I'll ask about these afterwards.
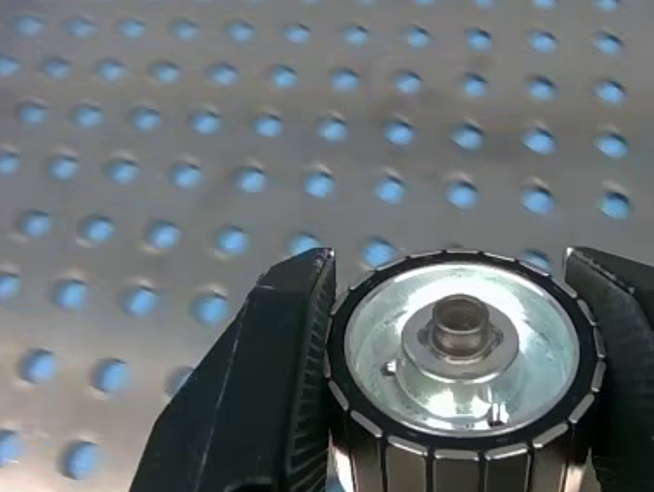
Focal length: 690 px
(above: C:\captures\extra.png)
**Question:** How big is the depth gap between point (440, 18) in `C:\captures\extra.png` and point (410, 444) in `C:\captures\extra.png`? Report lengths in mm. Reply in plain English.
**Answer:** 103 millimetres farther.

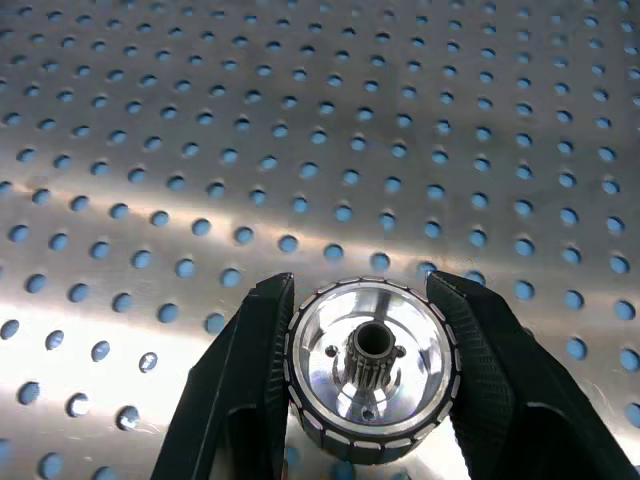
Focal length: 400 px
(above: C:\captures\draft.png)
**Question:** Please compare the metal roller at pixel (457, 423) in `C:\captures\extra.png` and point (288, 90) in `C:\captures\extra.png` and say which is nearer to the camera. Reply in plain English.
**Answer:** Closer: the metal roller at pixel (457, 423) in `C:\captures\extra.png`

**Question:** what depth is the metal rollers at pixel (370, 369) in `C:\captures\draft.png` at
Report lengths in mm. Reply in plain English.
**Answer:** About 73 millimetres from the camera.

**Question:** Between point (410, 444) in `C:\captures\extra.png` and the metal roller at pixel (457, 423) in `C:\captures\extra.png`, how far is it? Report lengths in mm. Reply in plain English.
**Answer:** Around 7 millimetres, point to point.

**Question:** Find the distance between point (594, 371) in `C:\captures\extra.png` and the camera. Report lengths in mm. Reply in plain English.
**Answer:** It's about 80 millimetres away.

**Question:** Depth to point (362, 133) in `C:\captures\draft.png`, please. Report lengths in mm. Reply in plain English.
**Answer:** Looks like 182 millimetres.

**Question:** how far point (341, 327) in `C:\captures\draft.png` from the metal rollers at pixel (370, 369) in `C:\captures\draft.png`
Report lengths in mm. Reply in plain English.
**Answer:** Straight line: 14 millimetres.

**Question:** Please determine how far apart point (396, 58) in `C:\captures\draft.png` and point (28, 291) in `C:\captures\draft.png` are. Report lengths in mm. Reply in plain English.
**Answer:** My estimate is 198 millimetres.

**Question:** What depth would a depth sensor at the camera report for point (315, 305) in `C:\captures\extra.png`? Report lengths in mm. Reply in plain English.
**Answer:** Its depth is about 82 millimetres.

